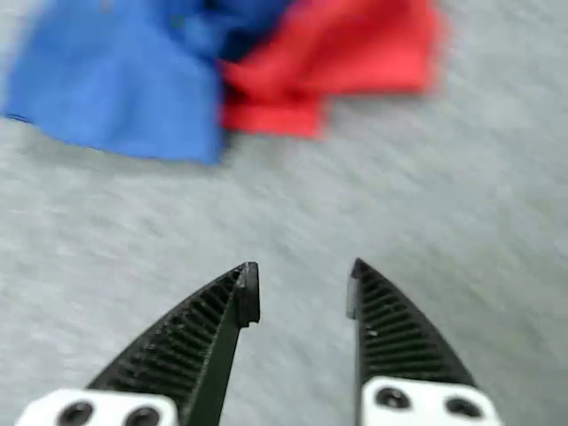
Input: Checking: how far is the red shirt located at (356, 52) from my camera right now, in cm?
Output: 22.9 centimetres, roughly.
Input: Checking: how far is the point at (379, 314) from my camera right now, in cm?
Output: 10.1 centimetres, roughly.
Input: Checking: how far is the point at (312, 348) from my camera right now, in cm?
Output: 22.6 centimetres, roughly.
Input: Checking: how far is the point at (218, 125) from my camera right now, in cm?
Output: 24.5 centimetres, roughly.
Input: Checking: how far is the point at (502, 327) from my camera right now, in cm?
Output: 21.5 centimetres, roughly.
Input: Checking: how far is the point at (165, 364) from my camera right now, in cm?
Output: 8.5 centimetres, roughly.
